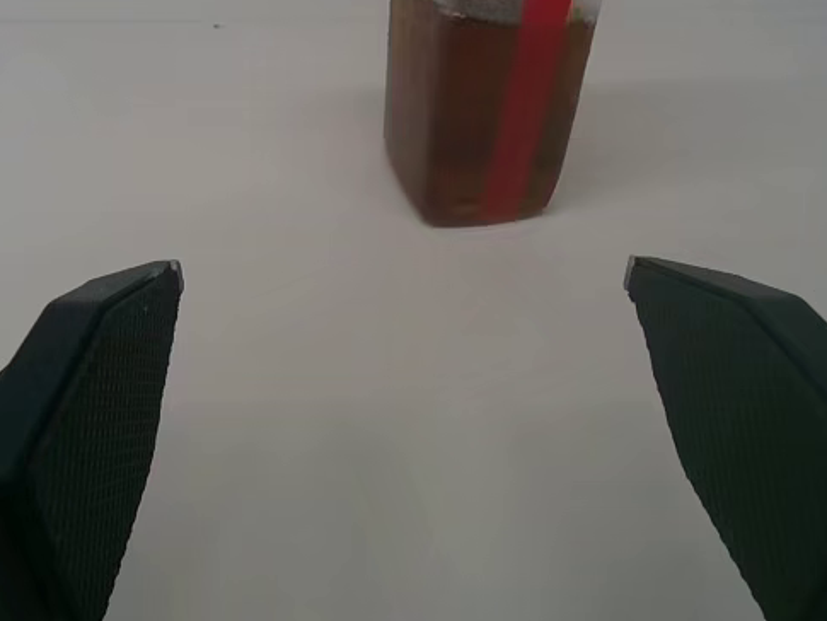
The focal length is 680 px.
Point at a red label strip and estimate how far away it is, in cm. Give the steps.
Position in the image: (524, 125)
Opposite edges: (524, 11), (566, 19)
Span in the image = √((566 - 524)² + (19 - 11)²) = 43 px
Physical span ≈ 1.1 cm
Depth = focal length · physical span / span in the image = 680 · 1.1 / 43 = 17.4 cm
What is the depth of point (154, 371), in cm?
8.9
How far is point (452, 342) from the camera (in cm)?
16.7
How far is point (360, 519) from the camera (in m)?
0.123
